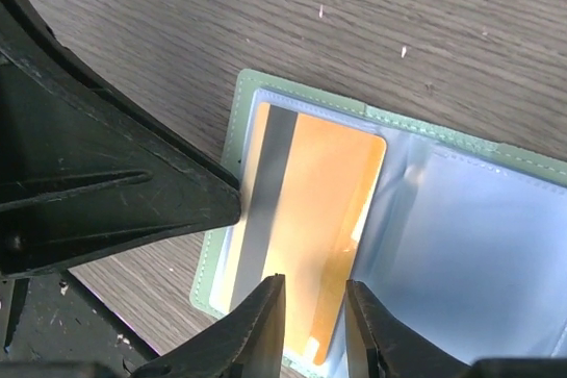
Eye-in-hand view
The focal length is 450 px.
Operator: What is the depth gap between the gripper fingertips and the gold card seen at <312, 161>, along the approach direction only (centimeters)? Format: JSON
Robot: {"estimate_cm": 4.1}
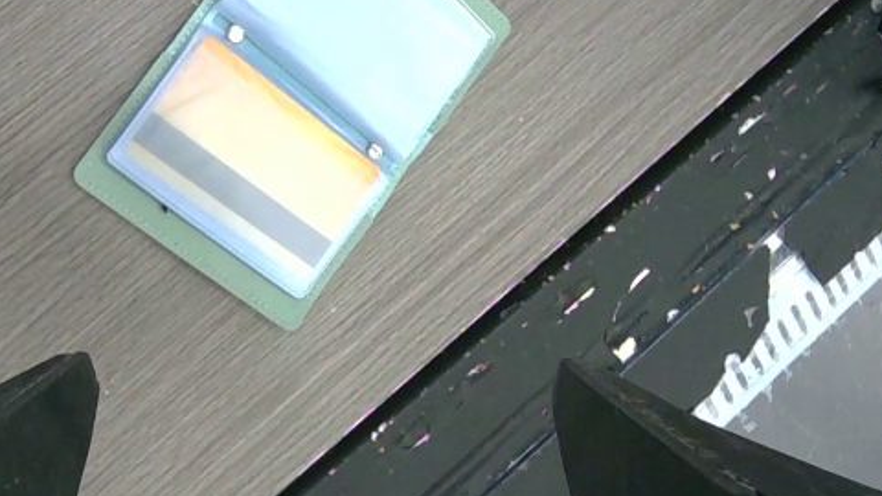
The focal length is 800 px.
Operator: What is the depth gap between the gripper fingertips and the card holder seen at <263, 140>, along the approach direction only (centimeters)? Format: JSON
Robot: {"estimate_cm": 15.2}
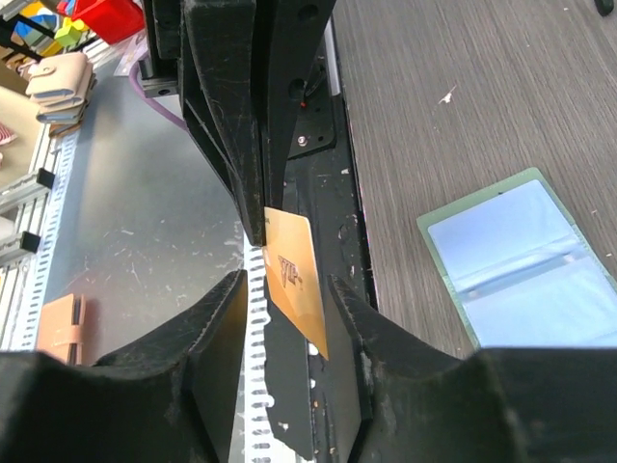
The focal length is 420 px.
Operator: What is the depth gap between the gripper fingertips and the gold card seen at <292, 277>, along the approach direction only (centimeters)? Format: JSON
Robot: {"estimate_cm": 1.5}
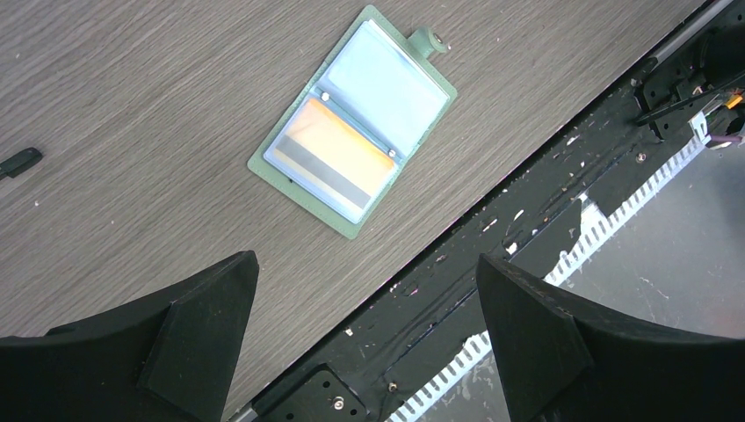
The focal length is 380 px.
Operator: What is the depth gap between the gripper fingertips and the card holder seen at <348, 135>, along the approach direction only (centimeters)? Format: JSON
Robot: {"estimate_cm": 15.9}
